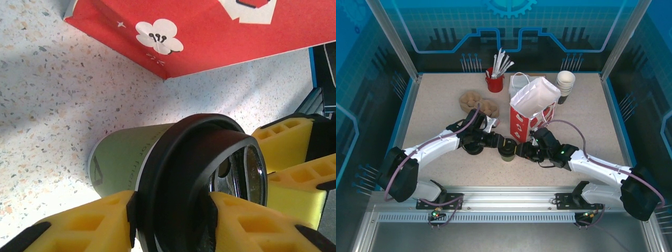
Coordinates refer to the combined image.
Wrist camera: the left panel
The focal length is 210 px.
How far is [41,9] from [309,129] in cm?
22.3

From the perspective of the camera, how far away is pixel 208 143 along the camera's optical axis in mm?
92

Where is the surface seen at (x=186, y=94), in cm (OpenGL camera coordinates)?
(2.1, 3.8, -24.6)

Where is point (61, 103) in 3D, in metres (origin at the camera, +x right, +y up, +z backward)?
(-0.083, 0.017, -0.161)

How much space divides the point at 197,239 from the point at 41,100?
0.142m

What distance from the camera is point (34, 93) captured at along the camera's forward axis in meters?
0.149

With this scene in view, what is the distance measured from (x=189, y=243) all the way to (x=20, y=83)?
0.490 ft

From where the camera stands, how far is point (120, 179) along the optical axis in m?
0.116

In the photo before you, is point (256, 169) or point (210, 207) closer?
point (210, 207)

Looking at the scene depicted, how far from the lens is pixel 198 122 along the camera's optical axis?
0.327 ft

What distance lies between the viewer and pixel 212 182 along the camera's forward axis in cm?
9.1

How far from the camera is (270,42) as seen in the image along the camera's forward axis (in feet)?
0.403

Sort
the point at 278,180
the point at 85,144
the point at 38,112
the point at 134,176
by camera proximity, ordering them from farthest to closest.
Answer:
the point at 85,144 → the point at 38,112 → the point at 278,180 → the point at 134,176

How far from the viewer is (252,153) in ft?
0.357

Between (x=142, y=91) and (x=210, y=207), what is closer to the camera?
(x=210, y=207)

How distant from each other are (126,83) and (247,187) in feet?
0.456

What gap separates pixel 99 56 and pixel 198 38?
0.090 metres

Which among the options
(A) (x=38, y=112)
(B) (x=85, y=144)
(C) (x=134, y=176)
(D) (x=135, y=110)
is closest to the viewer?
(C) (x=134, y=176)

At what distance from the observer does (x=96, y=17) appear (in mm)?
147

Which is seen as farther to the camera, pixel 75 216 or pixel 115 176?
pixel 115 176

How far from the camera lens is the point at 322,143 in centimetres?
16.4

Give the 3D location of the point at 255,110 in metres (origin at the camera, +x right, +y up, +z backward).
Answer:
(0.151, 0.027, -0.355)

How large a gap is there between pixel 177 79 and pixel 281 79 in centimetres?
28.7
